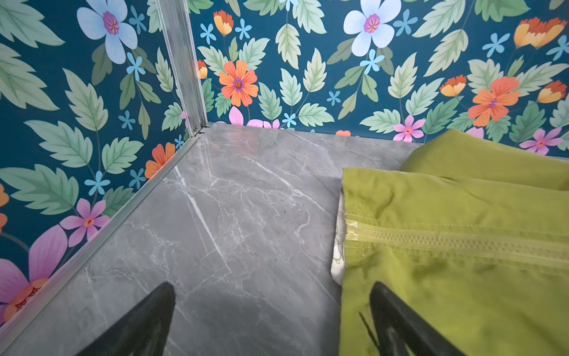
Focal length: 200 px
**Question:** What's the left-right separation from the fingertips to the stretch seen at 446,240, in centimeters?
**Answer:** Right 15.5 cm

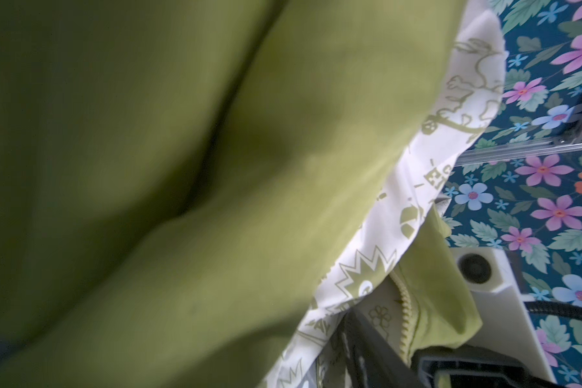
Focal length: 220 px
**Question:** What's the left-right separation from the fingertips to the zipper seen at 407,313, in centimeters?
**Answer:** Right 7.2 cm

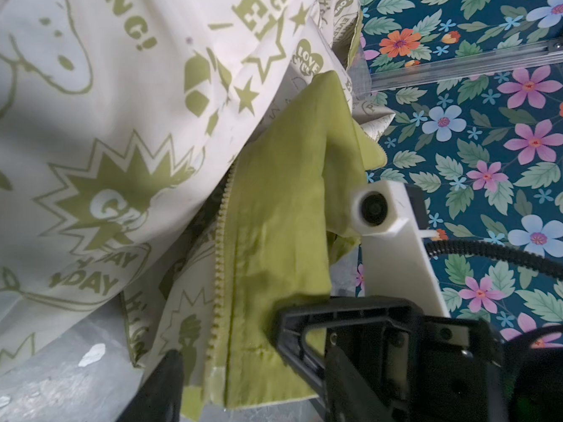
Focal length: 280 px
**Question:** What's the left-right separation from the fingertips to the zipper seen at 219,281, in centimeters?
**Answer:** Left 1.7 cm

